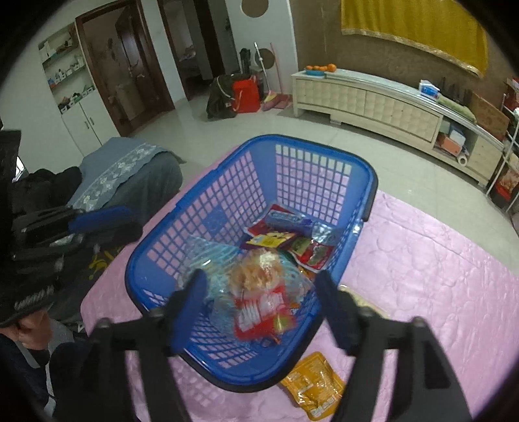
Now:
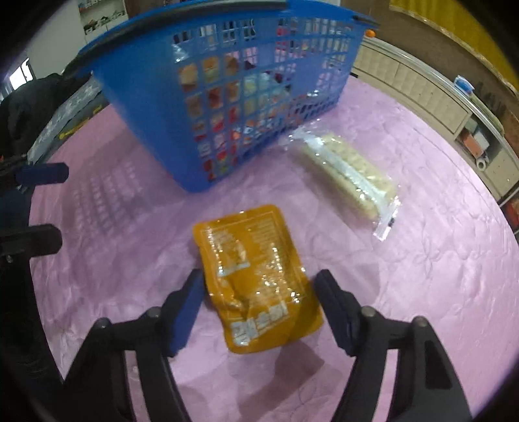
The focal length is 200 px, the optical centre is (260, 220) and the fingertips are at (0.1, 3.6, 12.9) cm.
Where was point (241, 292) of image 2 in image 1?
[312, 397]
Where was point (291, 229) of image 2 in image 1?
[329, 361]
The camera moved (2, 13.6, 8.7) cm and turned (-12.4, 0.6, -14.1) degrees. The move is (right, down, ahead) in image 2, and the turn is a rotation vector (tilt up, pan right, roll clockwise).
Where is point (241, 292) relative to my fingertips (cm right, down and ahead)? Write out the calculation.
In image 1: (312, 397)
Lens distortion: too large to triangulate
Depth: about 10.7 cm
Right of the camera: about -1.1 cm
Down from the camera: about 4.1 cm
Offset = (right, down, depth) - fingertips = (-1.1, 4.1, 10.7) - (0.1, 3.6, 12.9) = (-1.2, 0.5, -2.2) cm
Between the fingers? yes
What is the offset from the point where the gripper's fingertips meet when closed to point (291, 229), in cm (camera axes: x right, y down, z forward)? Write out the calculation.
In image 1: (329, 361)
Lens distortion: too large to triangulate
Depth: about 13.7 cm
Right of the camera = (x - centre x) * depth / focal length = (291 - 260) * 13.7 / 200 = 2.1 cm
Down from the camera = (y - centre y) * depth / focal length = (229 - 220) * 13.7 / 200 = 0.6 cm
Offset = (right, down, depth) - fingertips = (2.1, 0.6, 13.7) - (0.1, 3.6, 12.9) = (2.0, -3.0, 0.8) cm
Between the fingers? no
